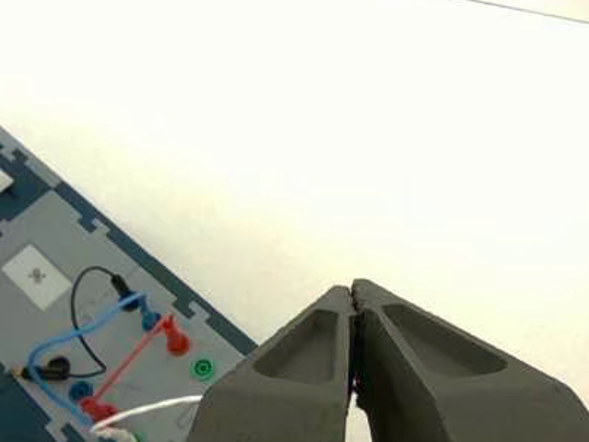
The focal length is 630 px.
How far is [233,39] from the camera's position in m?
0.657

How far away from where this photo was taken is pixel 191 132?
594mm

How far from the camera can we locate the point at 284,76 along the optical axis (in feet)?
2.044

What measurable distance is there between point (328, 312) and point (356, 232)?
1.343 ft

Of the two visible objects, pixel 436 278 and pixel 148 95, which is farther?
pixel 148 95

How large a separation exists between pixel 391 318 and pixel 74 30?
2.187 feet

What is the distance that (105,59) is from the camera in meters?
0.656

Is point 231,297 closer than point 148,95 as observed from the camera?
Yes

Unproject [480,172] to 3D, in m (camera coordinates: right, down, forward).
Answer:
(0.163, -0.043, 0.544)

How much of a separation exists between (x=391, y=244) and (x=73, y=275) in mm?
245

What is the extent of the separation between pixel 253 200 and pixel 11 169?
19.3cm

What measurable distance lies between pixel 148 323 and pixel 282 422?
0.331 metres

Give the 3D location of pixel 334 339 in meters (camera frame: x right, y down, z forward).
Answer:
(0.007, 0.019, 0.104)

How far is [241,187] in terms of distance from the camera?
55.6 centimetres

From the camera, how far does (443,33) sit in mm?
640

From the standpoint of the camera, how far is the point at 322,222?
1.737ft

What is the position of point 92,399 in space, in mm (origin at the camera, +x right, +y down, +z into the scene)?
(-117, 104, 371)

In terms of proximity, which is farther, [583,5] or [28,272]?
[583,5]

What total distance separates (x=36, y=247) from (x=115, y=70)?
10.90 inches

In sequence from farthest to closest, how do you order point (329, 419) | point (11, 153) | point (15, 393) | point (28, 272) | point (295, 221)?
point (295, 221) → point (11, 153) → point (28, 272) → point (15, 393) → point (329, 419)

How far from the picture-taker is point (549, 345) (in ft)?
1.505

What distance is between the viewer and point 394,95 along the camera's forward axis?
59.9 cm

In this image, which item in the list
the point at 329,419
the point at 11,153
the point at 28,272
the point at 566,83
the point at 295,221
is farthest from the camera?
the point at 566,83
